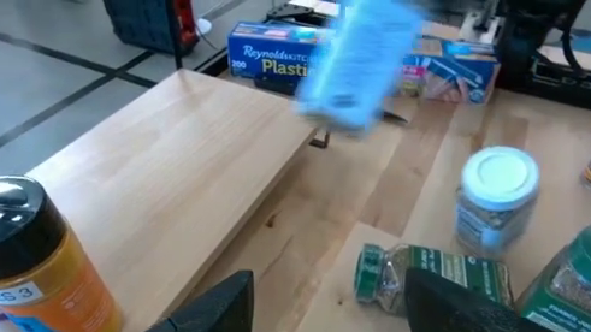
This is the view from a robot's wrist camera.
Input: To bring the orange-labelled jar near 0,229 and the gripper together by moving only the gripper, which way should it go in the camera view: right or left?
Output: left
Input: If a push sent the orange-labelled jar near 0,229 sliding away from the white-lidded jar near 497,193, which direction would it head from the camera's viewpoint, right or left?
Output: left
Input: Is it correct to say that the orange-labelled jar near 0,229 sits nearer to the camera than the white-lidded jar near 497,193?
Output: yes
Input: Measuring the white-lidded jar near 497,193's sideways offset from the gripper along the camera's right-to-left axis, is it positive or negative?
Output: negative
